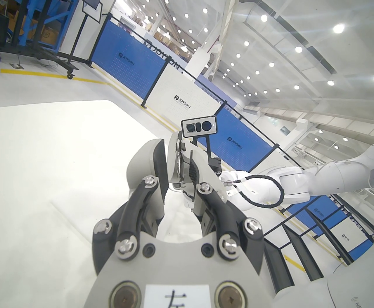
> How far is the surface at (110, 62) located from the surface at (48, 136)? Round it.
338 cm.
> What is the depth value of the surface at (107, 72)? Round it.
291 cm.
> Estimate depth: the surface at (293, 50). Round it.
372 cm.
> Depth of the surface at (304, 18) from the viewer? Round it.
277 cm.
> Need the closer of the surface at (284, 11) and the surface at (48, 136) to the camera.
The surface at (48, 136).
> Tell me the distance between the camera and the surface at (245, 72). Round it.
600 cm.
> How far from the camera would you say the surface at (110, 62) is? Round it.
282 cm.
> How far is the surface at (304, 18) away from the surface at (293, 50)? Round it.
104 cm.
